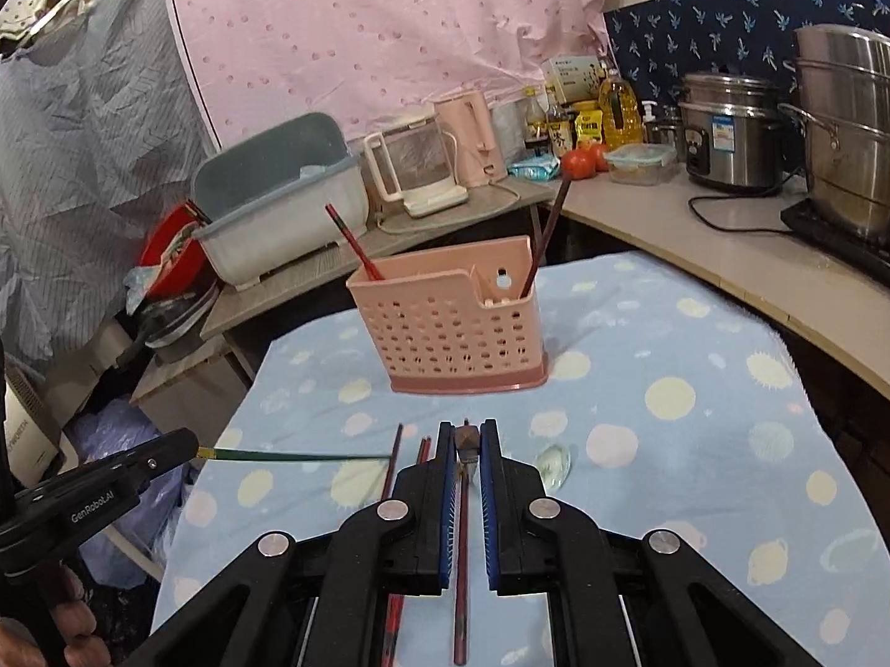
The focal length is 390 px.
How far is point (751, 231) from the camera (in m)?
0.50
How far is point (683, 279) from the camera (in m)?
0.50
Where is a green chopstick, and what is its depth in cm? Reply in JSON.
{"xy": [293, 457], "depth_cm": 39.2}
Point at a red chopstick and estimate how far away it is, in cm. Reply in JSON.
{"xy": [351, 242], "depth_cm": 41.0}
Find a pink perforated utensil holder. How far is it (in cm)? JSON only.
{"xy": [447, 326], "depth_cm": 37.9}
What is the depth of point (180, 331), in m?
0.73
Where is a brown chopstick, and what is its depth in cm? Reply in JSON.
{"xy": [462, 565], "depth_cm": 26.0}
